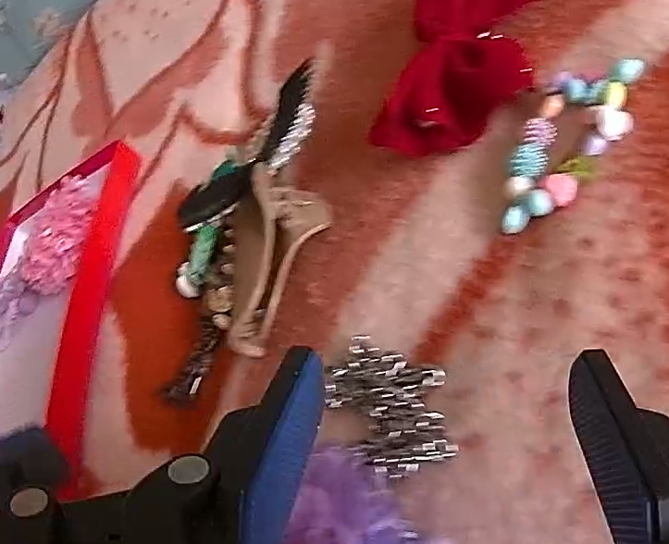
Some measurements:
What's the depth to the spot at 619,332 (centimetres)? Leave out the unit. 15.3
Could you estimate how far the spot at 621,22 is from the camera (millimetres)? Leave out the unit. 204
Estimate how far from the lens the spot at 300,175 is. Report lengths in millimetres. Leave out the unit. 330
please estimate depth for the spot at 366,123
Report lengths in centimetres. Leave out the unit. 30.2
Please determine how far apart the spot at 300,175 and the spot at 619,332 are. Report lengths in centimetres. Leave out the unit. 21.8
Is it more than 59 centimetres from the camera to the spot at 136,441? nope
